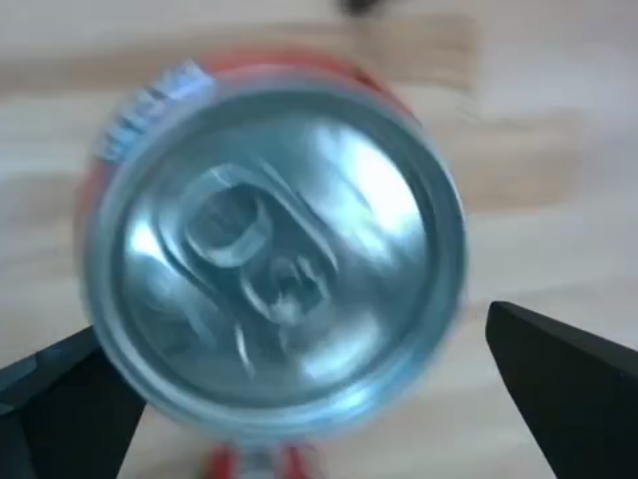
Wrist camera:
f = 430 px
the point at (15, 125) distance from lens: 15.5 cm.
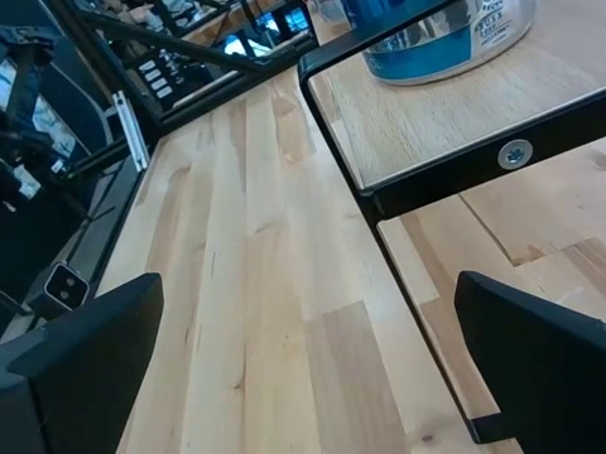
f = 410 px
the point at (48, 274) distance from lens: 53.4 cm.
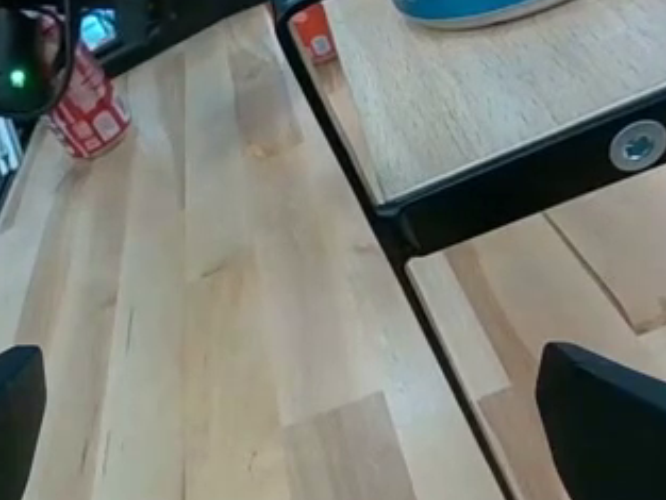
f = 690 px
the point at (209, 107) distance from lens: 56.4 cm.
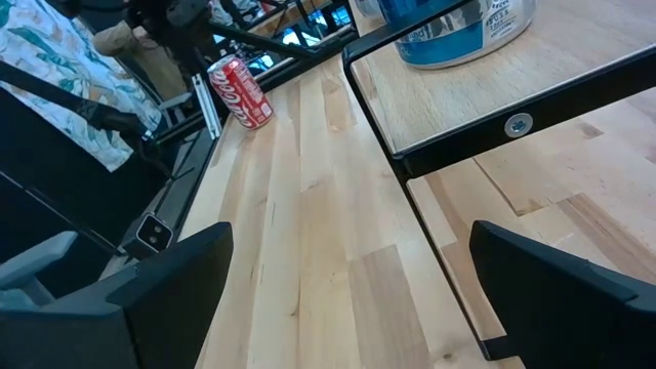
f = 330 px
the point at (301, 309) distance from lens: 27.3 cm.
